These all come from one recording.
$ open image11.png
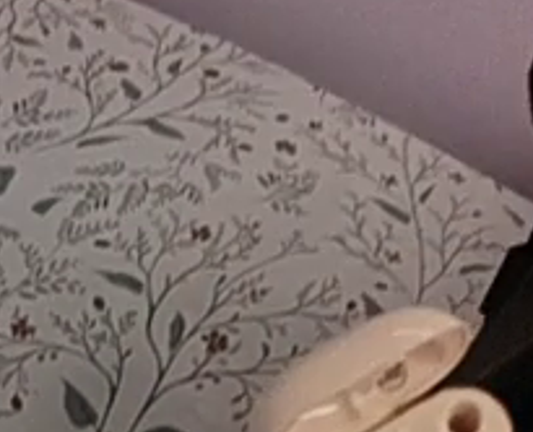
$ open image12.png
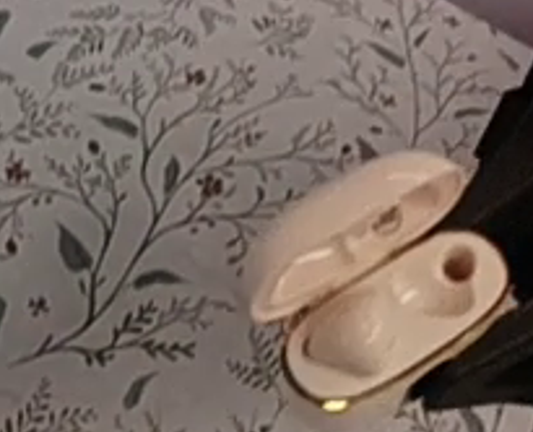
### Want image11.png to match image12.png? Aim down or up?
Down.

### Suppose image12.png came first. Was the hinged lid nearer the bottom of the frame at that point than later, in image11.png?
No.

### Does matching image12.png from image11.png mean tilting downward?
Yes.

